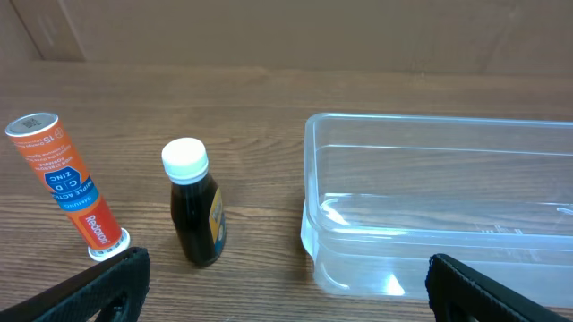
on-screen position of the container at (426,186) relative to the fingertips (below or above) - Above.
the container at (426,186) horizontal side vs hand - Right.
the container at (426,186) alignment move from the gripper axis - Right: 14.9 centimetres, down: 8.8 centimetres.
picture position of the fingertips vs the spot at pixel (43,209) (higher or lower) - Lower.
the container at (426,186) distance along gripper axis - 19.8 centimetres.
